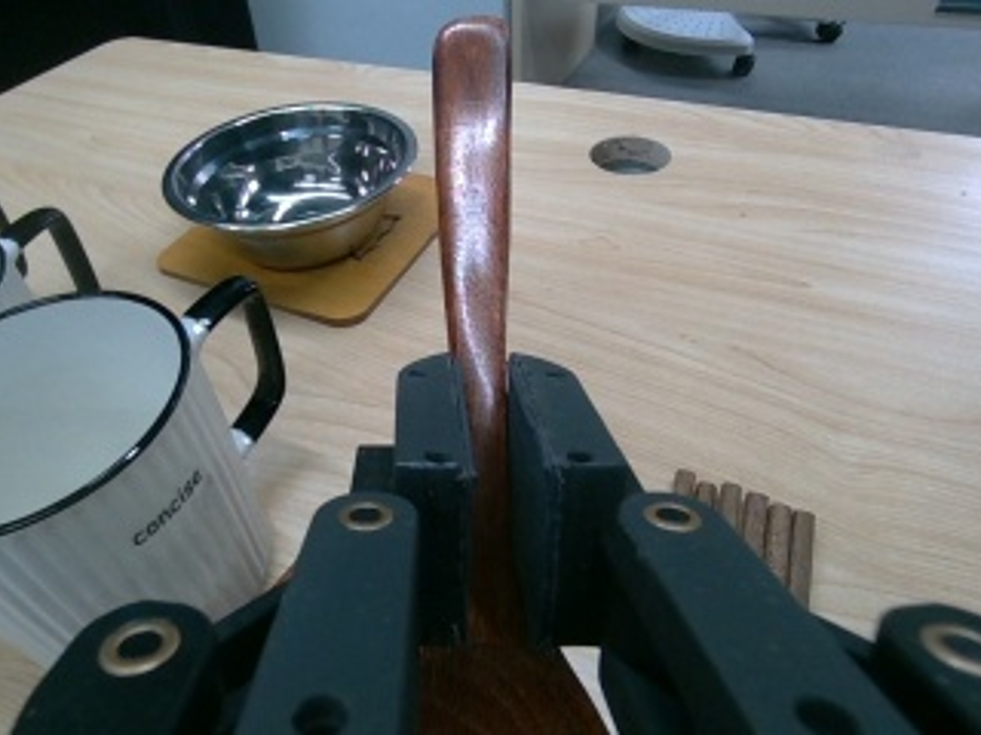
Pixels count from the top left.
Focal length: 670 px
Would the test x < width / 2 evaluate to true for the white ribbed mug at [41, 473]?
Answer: Yes
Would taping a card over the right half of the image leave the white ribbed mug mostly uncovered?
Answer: Yes
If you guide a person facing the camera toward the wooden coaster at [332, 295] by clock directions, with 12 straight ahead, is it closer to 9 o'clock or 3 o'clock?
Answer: 3 o'clock
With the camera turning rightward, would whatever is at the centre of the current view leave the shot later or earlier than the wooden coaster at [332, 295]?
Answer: Later
